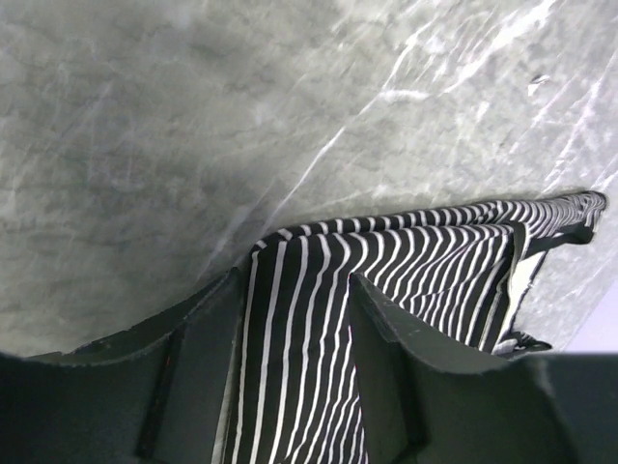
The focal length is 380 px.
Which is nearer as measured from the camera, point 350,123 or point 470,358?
point 470,358

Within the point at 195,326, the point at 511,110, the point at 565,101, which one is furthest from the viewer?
the point at 565,101

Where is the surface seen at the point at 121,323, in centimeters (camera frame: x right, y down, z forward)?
(-6.6, 3.1, 13.2)

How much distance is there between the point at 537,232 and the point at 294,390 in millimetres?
225

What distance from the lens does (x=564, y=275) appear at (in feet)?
1.438

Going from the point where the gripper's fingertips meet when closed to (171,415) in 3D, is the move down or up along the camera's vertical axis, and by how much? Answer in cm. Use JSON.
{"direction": "down", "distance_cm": 1.9}

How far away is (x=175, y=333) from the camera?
3.32 inches

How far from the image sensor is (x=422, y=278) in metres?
0.214

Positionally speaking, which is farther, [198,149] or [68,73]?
[198,149]

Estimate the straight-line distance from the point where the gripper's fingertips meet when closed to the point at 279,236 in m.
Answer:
0.018

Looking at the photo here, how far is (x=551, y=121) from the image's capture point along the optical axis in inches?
9.78

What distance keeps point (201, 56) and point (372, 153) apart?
0.084 m

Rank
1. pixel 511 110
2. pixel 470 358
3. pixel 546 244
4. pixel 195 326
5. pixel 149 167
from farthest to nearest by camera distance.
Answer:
pixel 546 244, pixel 511 110, pixel 149 167, pixel 195 326, pixel 470 358

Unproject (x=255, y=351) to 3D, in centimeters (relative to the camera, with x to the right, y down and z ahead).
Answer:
(-2.4, 5.3, 17.0)

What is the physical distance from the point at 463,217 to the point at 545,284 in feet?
0.854

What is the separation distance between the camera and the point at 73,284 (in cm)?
11.7

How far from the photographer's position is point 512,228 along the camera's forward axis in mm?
244

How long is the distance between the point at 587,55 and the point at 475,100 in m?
0.111

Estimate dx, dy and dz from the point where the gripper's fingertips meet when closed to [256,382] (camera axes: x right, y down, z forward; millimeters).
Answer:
(-19, 53, 31)

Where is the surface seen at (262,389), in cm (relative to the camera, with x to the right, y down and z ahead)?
(-2.2, 7.6, 18.4)

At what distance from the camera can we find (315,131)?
0.143m

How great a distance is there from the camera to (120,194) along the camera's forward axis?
112 millimetres

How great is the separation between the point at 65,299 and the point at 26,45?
72mm

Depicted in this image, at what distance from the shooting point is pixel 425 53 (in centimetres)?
15.7

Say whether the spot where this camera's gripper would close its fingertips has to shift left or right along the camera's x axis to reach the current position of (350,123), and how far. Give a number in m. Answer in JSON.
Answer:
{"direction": "right", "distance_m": 0.023}

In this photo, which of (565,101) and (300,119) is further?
(565,101)

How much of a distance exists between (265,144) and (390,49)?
6.3cm
